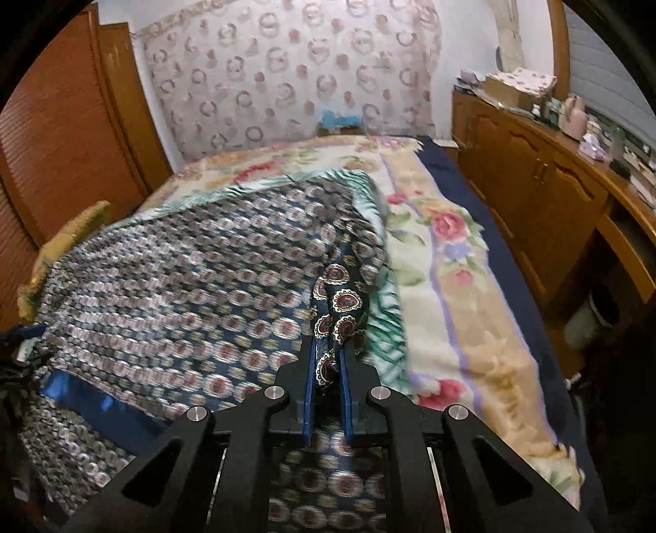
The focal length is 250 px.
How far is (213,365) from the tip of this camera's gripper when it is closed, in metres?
0.094

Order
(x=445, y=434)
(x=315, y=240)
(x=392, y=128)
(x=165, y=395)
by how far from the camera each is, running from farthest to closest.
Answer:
(x=392, y=128) > (x=315, y=240) > (x=165, y=395) > (x=445, y=434)

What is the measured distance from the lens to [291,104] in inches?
62.57

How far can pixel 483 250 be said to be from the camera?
569mm

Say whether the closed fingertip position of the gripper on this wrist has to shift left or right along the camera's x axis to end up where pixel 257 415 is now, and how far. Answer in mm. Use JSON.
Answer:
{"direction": "left", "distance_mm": 21}

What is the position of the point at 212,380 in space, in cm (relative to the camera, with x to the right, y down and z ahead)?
(-8.0, 7.1, 15.8)

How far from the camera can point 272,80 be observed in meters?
1.437

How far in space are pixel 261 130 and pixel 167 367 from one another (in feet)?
6.743

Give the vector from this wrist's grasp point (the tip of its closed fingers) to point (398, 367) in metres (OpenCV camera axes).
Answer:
(0.044, 0.018, 0.020)

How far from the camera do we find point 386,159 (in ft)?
3.236

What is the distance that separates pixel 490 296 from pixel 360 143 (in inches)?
38.98

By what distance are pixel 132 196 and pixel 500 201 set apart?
2.052 meters

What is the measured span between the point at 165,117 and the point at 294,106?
116.5cm

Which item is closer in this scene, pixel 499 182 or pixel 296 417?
pixel 296 417

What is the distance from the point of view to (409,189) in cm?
79.5

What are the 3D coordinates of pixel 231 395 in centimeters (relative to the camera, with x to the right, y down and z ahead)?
(-6.3, 7.7, 14.9)

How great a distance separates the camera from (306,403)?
2.94 inches

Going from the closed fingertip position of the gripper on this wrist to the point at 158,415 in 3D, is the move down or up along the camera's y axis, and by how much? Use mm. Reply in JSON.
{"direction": "down", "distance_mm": 65}

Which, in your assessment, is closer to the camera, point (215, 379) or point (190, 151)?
point (215, 379)

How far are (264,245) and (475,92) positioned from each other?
5.855 ft

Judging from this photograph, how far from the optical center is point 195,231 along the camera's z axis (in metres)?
0.272

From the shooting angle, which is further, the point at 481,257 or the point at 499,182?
the point at 499,182

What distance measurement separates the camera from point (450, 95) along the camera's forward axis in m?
1.404

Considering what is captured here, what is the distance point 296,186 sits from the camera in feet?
0.960

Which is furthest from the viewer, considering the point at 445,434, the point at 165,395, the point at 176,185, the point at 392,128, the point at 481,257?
the point at 392,128

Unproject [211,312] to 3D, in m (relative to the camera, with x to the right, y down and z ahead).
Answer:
(-0.096, 0.027, 0.198)

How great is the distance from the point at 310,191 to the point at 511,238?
52.25 inches
